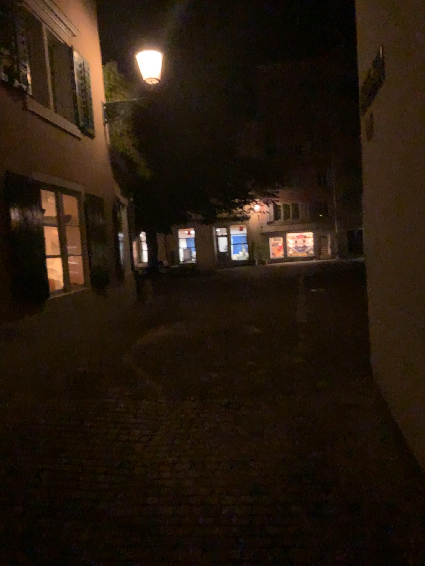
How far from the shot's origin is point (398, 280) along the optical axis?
300 centimetres

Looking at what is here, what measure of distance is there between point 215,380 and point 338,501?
7.95 ft

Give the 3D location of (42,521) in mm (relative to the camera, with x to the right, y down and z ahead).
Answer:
(-941, 1362, 2635)

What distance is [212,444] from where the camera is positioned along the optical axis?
342cm

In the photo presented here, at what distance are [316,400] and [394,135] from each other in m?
2.30

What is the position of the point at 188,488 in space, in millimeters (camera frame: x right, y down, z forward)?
(-141, 1275, 2854)

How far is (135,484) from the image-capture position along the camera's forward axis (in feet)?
9.76

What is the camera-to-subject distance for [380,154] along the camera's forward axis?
292 centimetres

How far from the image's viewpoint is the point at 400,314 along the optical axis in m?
2.99

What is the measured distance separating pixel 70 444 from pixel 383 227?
2.74m

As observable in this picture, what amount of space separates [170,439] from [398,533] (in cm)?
176

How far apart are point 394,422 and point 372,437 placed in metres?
0.18

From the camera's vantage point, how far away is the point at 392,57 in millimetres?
2547

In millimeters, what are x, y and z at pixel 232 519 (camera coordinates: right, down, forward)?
(110, 1285, 2508)

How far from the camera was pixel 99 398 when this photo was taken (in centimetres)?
450

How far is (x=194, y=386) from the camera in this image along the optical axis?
472cm

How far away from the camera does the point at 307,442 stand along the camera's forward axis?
3.27 metres
